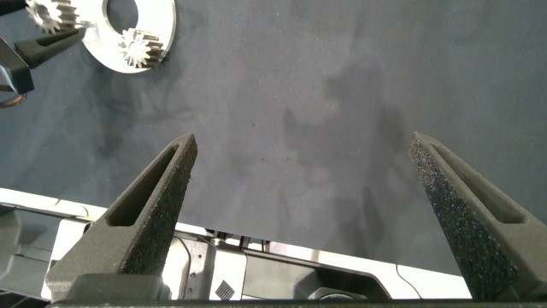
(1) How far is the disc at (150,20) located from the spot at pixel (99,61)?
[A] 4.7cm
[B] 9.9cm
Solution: B
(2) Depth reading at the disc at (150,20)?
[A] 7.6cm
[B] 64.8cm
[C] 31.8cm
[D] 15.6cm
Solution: C
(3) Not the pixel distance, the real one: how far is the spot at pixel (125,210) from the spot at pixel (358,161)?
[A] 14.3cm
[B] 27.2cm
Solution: B
